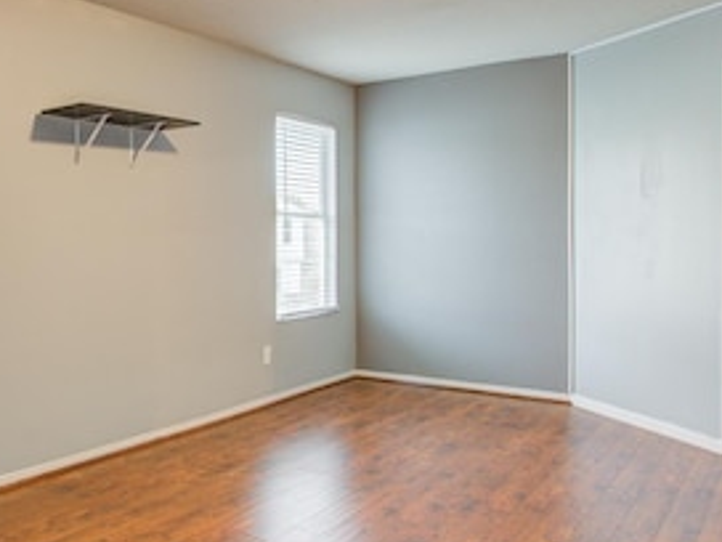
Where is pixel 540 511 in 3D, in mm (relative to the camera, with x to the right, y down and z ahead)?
(721, 1035, 3628)

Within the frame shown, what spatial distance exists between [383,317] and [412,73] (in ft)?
6.48

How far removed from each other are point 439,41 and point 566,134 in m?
1.20

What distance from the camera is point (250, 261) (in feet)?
16.8

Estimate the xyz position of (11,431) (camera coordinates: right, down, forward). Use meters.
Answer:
(-1.67, 0.78, 3.37)

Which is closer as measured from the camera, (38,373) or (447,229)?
(38,373)

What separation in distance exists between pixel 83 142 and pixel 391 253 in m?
3.20

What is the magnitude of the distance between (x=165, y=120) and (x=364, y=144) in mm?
2701

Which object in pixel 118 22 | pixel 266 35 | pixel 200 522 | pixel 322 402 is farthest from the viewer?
pixel 322 402

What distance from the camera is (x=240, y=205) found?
499 centimetres

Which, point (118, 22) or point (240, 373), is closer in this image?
point (118, 22)

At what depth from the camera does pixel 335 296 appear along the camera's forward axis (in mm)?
6238

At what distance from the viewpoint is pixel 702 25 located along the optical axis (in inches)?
188

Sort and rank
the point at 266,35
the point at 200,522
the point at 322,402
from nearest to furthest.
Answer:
the point at 200,522 → the point at 266,35 → the point at 322,402

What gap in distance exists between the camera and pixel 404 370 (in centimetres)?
644

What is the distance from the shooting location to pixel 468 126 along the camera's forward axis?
609cm

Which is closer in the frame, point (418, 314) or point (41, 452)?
point (41, 452)

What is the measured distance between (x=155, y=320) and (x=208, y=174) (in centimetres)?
102

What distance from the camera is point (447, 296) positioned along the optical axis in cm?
625

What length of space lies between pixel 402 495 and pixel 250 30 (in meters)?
2.77

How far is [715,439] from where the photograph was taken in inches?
189

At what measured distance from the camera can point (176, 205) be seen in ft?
14.5

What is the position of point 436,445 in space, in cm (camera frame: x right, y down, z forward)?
(38, 99, 462)
